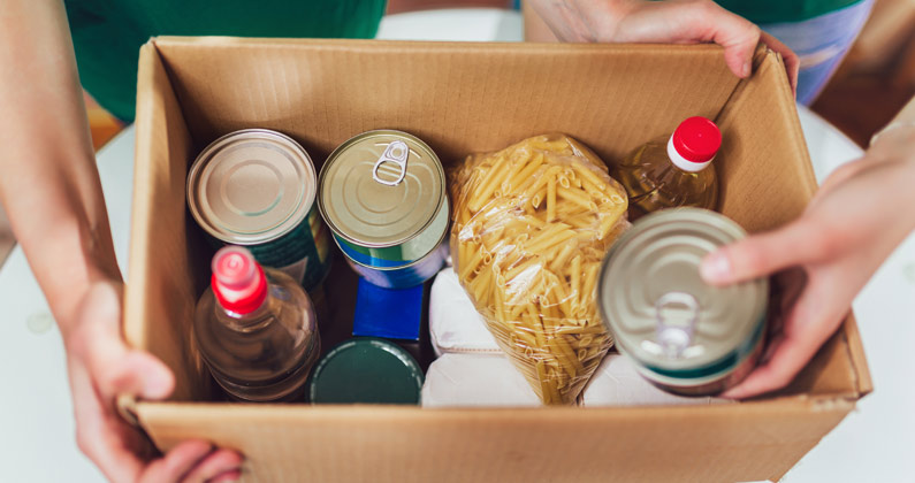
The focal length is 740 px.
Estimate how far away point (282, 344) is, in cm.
49.2
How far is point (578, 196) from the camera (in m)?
0.511
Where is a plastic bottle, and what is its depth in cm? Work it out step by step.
Location: (256, 330)
Endpoints: (225, 247), (282, 400)
Apparent size = sqrt((282 - 225)^2 + (400 - 247)^2) = 163 px
True size ≈ 10.6 cm
Depth = focal length * true size / apparent size = 740 * 10.6 / 163 = 48.1 cm
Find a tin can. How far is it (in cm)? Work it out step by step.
Location: (680, 303)
Endpoints: (641, 220), (722, 390)
Apparent size = sqrt((722 - 641)^2 + (390 - 220)^2) = 188 px
True size ≈ 10.0 cm
Depth = focal length * true size / apparent size = 740 * 10.0 / 188 = 39.4 cm
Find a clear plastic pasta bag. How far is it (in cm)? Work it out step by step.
Location: (538, 254)
Endpoints: (526, 139), (556, 401)
Apparent size = sqrt((556 - 526)^2 + (401 - 139)^2) = 264 px
True size ≈ 18.2 cm
Depth = focal length * true size / apparent size = 740 * 18.2 / 264 = 51.0 cm
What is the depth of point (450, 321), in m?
0.550
